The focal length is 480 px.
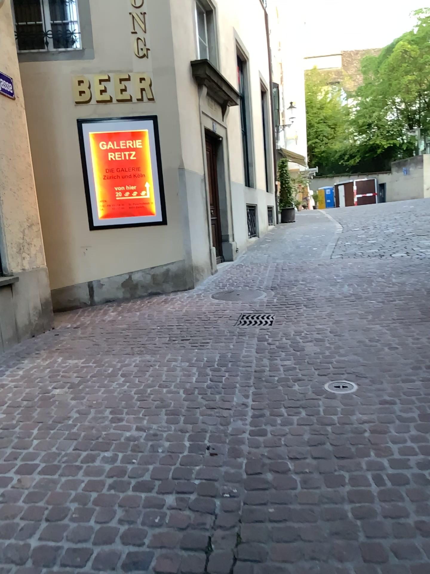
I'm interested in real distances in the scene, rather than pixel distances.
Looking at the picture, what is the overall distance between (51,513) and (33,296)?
3.17 meters

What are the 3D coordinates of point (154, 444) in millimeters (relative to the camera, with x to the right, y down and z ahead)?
(-309, 846, 2473)

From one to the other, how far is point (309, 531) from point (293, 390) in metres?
1.32

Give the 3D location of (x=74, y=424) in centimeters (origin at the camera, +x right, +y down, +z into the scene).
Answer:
(-80, 81, 271)

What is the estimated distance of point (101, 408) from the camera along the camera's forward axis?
2.91 meters

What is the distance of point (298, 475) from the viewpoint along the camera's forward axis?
2.14 m

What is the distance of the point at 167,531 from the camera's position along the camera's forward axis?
1839mm

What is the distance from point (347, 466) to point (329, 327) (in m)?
2.24

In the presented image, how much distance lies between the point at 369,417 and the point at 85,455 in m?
1.52

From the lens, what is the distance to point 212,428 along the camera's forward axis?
8.66 ft

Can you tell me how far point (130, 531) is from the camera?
184cm

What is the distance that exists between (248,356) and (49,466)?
190 centimetres

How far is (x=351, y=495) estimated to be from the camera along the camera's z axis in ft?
6.44

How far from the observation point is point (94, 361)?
150 inches

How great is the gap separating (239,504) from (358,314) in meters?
2.96

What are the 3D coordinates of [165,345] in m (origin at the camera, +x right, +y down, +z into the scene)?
(-0.43, 0.57, 4.23)

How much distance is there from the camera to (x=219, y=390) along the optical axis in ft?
10.4

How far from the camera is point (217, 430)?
2.61 metres
